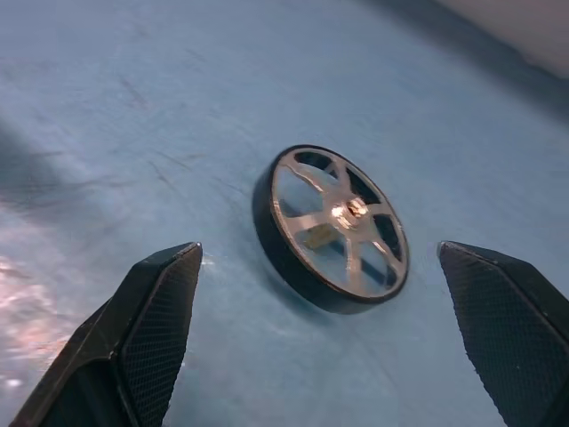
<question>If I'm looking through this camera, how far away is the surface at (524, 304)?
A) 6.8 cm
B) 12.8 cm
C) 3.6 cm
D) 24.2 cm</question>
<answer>A)</answer>
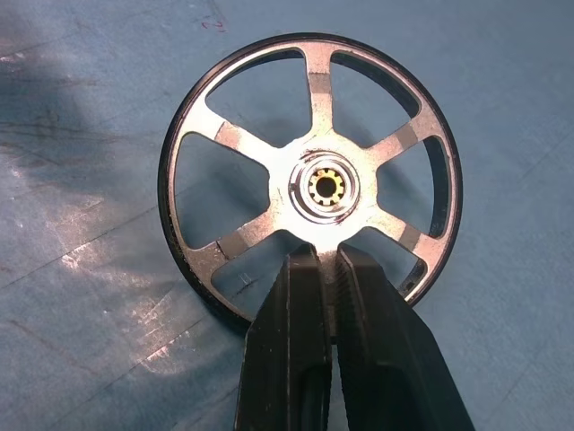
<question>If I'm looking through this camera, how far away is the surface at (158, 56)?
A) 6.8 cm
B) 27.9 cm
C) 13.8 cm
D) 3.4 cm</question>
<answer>C)</answer>
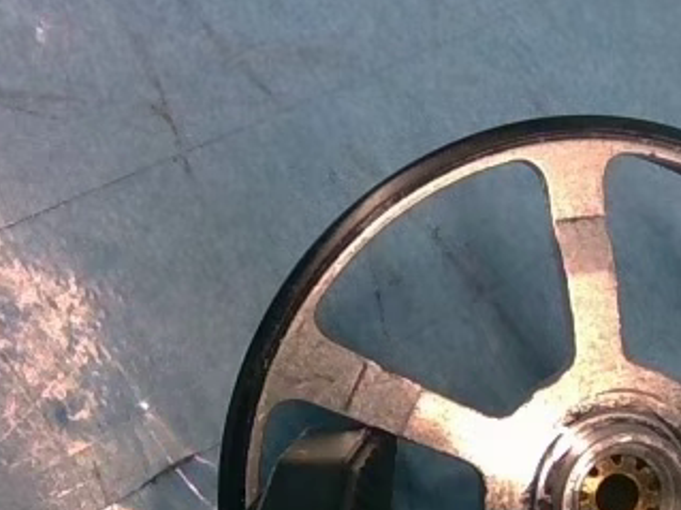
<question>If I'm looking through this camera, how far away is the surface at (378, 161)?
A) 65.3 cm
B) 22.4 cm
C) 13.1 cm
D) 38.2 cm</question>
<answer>C)</answer>
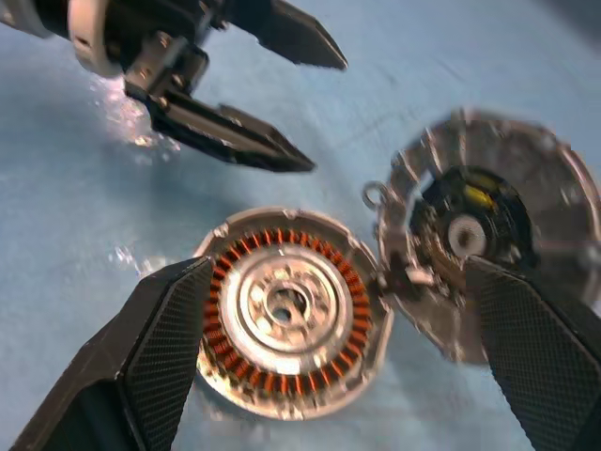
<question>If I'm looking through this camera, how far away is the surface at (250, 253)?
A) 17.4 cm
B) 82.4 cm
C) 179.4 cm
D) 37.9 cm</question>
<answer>A)</answer>
